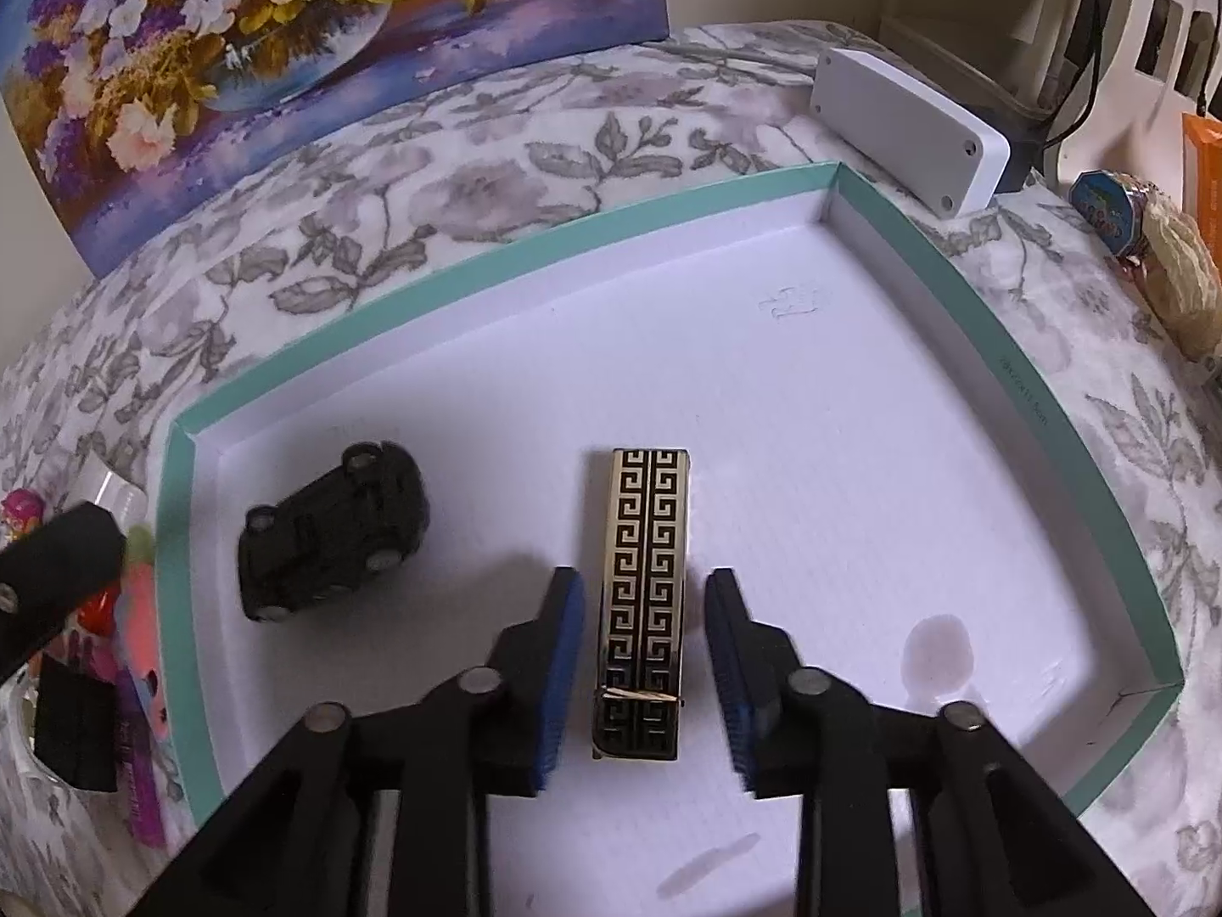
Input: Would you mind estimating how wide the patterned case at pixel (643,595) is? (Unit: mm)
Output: approximately 20 millimetres
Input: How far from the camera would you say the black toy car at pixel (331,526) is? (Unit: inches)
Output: approximately 5 inches
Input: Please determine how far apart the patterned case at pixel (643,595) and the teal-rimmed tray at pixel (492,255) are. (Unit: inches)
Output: approximately 5 inches
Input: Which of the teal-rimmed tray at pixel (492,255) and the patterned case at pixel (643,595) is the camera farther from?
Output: the teal-rimmed tray
